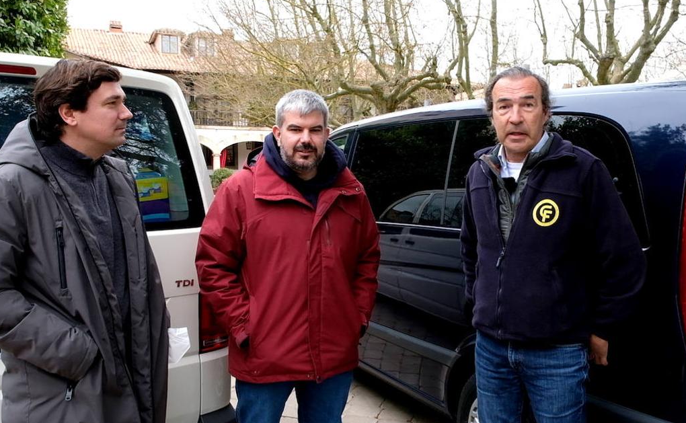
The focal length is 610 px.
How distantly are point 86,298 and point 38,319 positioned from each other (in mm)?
140

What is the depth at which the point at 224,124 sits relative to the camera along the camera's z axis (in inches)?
1327

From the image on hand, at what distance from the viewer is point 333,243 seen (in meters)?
2.34

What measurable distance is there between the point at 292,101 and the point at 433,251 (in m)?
1.26

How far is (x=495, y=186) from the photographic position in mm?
2284

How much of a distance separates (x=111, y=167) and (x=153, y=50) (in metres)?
36.5

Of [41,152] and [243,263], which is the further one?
[243,263]

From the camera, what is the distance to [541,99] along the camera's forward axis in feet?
7.36

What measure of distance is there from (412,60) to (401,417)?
10.00 m

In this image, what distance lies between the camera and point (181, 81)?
2483 cm

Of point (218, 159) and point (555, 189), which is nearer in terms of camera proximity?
point (555, 189)

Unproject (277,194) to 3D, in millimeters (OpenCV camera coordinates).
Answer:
(-246, -65, 2279)

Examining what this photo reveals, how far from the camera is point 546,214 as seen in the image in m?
2.08

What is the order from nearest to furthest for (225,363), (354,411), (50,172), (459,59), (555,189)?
(50,172) → (555,189) → (225,363) → (354,411) → (459,59)

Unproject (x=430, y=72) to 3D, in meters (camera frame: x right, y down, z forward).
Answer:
(1.73, -2.74, 12.21)

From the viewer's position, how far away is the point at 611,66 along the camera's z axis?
426 inches

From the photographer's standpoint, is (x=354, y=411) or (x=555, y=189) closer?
(x=555, y=189)

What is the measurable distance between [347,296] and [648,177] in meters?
1.15

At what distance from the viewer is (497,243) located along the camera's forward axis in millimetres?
2207

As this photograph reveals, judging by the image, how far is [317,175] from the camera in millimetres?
2418

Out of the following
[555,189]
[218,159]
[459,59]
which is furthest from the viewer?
[218,159]

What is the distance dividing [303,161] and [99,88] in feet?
2.55

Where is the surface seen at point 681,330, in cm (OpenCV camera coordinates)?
(108, 38, 200)
